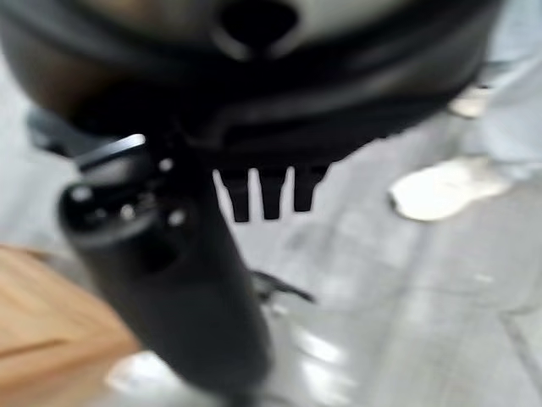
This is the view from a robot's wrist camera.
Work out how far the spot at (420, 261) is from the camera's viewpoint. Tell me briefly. Roughly 590 mm.
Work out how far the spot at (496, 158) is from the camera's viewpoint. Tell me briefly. Roughly 607 mm.
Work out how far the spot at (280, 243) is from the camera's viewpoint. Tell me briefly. Roughly 623 mm.
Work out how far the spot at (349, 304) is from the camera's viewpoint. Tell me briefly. Roughly 585 mm.
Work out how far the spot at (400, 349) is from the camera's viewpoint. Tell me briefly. Roughly 562 mm.
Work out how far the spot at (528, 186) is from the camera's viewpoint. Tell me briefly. Roughly 593 mm.
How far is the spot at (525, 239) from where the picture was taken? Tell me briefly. Roughly 577 mm.
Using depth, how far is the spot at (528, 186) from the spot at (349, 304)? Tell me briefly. About 500 mm, straight-line.
